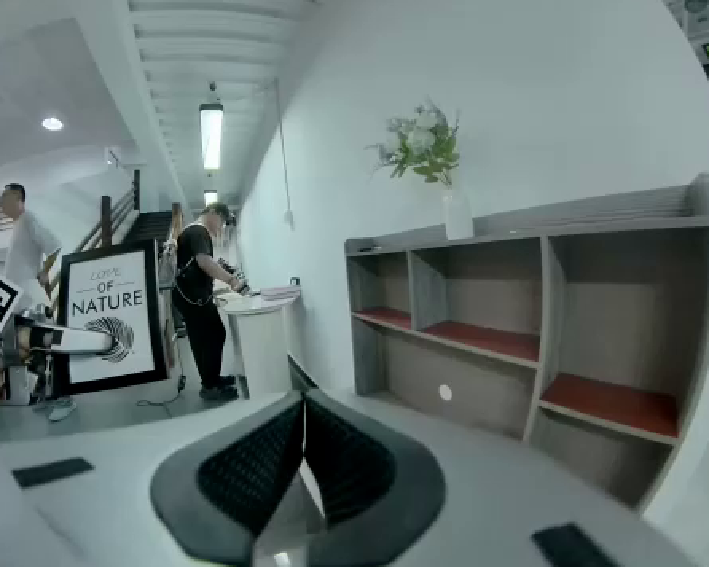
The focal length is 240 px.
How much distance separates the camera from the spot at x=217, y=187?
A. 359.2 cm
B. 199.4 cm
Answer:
A
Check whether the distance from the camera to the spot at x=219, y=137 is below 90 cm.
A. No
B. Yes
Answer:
A
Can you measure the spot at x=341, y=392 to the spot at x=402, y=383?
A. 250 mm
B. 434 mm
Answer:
A
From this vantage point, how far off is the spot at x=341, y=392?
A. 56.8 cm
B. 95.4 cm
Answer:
B
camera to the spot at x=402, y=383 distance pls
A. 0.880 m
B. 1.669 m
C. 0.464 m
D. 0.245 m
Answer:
A
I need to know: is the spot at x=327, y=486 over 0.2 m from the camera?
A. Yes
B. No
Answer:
B
